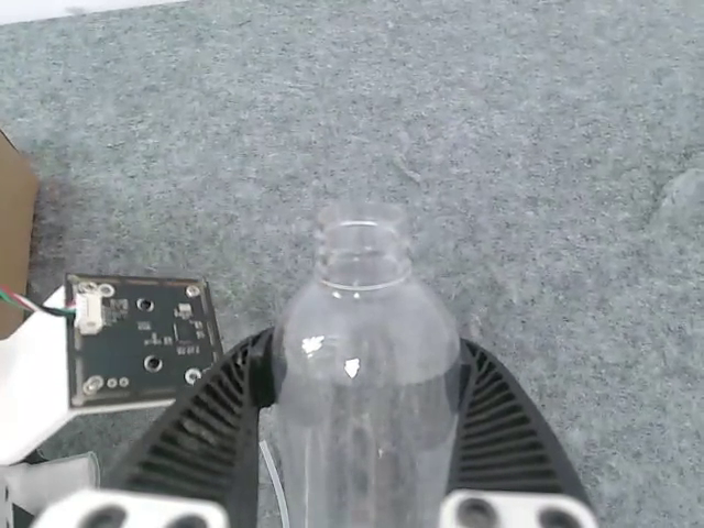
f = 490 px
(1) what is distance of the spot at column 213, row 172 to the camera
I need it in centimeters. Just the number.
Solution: 31.9
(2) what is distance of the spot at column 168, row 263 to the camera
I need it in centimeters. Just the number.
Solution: 28.1
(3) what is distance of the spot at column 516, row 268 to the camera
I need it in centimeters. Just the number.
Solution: 29.0
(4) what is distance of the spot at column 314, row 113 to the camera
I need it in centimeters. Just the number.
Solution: 35.2
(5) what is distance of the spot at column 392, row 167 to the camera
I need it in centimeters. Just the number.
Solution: 32.9
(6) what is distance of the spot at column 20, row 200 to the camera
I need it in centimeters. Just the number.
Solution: 27.7
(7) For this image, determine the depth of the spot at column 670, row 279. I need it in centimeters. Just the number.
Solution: 29.0
